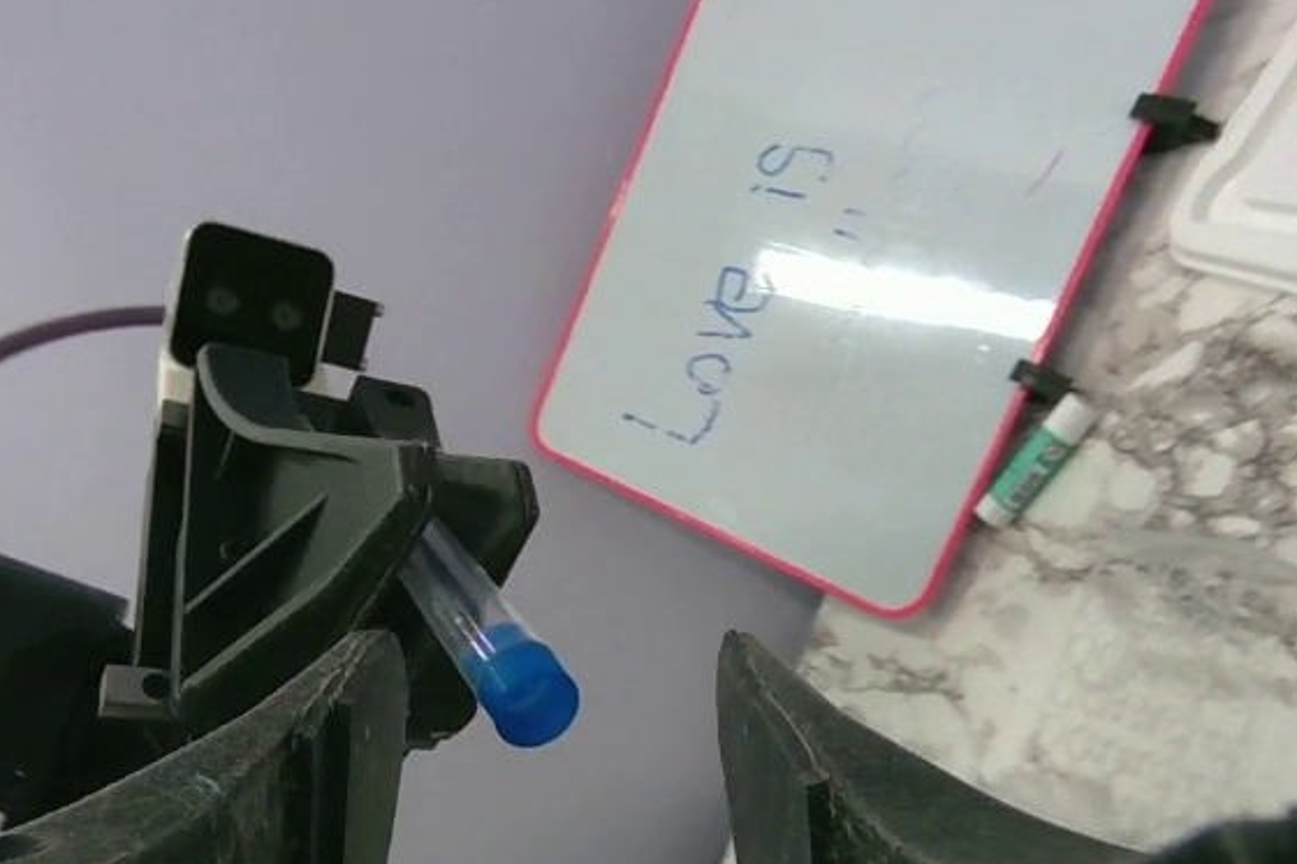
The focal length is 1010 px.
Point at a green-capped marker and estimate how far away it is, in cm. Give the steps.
Location: (1031, 464)
Opposite edges: (987, 522), (1087, 400)
Apparent span = √((1087 − 987)² + (522 − 400)²) = 158 px
Real span ≈ 8.2 cm
Distance from the camera = focal length × real span ÷ apparent span = 1010 × 8.2 ÷ 158 = 52.4 cm
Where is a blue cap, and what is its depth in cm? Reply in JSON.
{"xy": [499, 661], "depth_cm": 14.1}
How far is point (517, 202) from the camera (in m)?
0.71
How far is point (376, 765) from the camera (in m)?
0.12
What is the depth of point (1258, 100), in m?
0.48
